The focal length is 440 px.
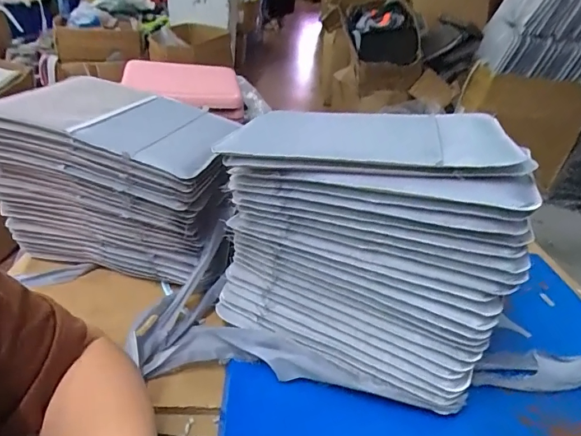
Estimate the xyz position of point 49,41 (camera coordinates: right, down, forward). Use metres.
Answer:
(-1.287, -0.941, 2.264)

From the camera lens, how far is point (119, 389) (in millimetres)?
313

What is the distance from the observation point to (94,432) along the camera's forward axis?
0.866 feet

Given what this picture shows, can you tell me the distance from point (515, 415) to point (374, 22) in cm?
232.2

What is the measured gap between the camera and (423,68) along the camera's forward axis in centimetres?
247.3

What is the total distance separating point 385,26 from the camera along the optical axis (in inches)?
96.40

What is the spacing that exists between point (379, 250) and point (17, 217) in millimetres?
522

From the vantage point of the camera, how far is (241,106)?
3.862ft

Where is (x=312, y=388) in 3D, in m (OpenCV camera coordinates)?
(0.025, 0.202, 0.523)

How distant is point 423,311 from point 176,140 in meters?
0.378

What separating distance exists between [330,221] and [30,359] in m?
0.315

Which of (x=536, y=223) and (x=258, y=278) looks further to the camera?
(x=536, y=223)

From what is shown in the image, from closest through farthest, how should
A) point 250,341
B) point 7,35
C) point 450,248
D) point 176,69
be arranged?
point 450,248 < point 250,341 < point 176,69 < point 7,35

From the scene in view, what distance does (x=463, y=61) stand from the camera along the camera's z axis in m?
2.450

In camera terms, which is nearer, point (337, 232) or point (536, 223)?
point (337, 232)

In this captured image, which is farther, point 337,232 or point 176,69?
point 176,69

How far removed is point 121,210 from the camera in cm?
58.7

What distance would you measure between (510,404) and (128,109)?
2.093ft

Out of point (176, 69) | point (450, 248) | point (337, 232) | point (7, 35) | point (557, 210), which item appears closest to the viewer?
point (450, 248)

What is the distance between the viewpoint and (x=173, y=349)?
54.2cm

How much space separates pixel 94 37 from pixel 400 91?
172.8 centimetres

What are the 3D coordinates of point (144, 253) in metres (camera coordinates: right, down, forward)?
(-0.215, 0.052, 0.634)

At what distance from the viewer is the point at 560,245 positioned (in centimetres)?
213.5
